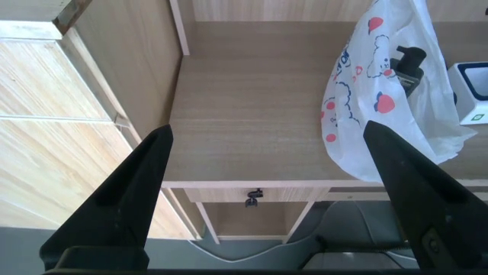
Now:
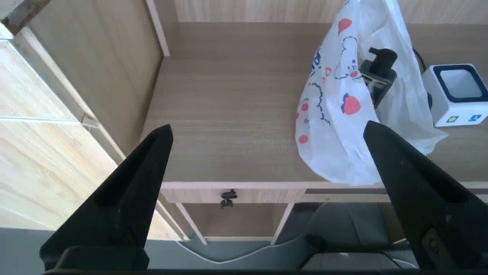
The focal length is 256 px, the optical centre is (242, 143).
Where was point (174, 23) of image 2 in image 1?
[192, 22]
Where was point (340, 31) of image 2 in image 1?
[371, 30]
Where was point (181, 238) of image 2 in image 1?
[195, 237]
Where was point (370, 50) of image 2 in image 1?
[398, 48]
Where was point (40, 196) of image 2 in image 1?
[60, 196]
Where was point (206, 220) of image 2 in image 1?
[220, 219]
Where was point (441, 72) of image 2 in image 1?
[466, 70]
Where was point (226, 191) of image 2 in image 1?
[252, 190]
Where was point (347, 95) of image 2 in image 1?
[380, 93]
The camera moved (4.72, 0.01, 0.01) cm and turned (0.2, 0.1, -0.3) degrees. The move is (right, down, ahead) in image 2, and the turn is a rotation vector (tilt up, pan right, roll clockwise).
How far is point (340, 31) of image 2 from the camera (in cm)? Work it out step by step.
In image 1: (371, 30)
Lens distortion: small
Without the rotation = (371, 30) rotated by (-0.2, -0.1, 0.3) degrees = (371, 32)
Parallax in x = 371 − 340 = 31 px
Pixels from centre = 371 − 242 = 129 px
Depth = (focal length × move right − pixels from centre × move ahead) ÷ parallax = (256 × 4.72 − 129 × 0.01) ÷ 31 = (1208.32 − 1.29) ÷ 31 = 1207.03 ÷ 31 = 38.9 cm
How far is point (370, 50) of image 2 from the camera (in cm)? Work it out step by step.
In image 1: (398, 48)
Lens distortion: small
Without the rotation = (398, 48) rotated by (-0.2, -0.1, 0.3) degrees = (398, 50)
Parallax in x = 398 − 370 = 28 px
Pixels from centre = 398 − 242 = 156 px
Depth = (focal length × move right − pixels from centre × move ahead) ÷ parallax = (256 × 4.72 − 156 × 0.01) ÷ 28 = (1208.32 − 1.56) ÷ 28 = 1206.76 ÷ 28 = 43.1 cm
